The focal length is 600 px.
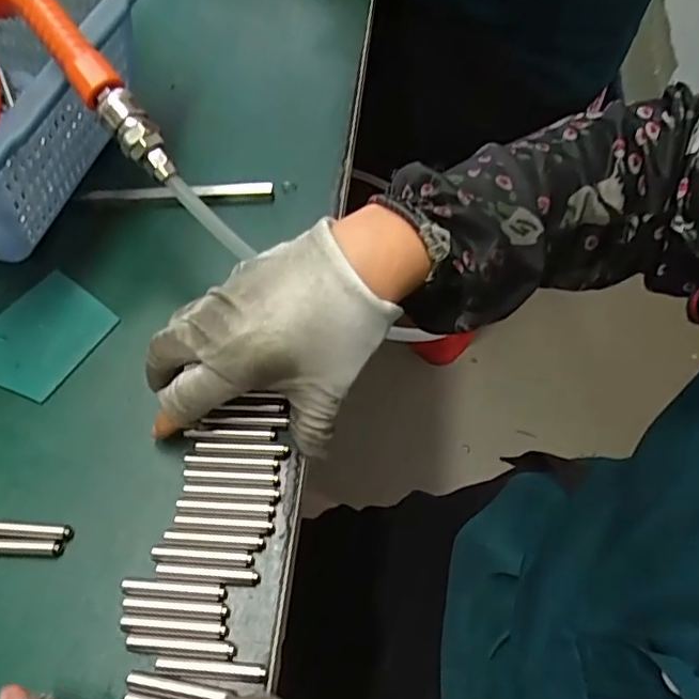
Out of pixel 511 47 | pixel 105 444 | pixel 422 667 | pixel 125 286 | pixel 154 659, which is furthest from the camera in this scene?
pixel 511 47

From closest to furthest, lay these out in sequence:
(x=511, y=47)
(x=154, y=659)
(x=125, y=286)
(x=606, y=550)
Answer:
(x=154, y=659) → (x=606, y=550) → (x=125, y=286) → (x=511, y=47)

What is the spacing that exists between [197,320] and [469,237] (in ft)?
0.43

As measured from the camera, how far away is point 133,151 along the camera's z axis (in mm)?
306

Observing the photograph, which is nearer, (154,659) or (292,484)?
(154,659)

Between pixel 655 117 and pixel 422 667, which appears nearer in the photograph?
pixel 655 117

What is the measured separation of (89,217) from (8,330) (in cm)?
9.8

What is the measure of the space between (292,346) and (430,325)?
9.0 cm

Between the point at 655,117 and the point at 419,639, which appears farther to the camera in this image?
the point at 419,639

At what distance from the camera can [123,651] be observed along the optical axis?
259 mm

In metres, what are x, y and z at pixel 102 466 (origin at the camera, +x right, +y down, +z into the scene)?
(-0.132, 0.063, 0.309)

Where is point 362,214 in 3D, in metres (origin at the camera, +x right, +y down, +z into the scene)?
(0.005, -0.063, 0.284)

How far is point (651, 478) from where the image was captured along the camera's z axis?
0.920 ft

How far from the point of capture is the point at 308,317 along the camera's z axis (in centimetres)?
26.3

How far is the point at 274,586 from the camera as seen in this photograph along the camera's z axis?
276mm

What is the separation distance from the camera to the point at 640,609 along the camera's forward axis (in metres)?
0.24

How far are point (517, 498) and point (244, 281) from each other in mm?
267

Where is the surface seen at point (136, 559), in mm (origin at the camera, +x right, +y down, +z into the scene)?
(-103, 101, 279)

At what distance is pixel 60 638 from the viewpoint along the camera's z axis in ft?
0.87

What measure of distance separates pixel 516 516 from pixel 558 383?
710mm

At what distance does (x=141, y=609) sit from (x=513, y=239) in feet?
0.79

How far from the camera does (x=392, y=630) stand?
1.664 feet

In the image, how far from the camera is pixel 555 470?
48.1cm
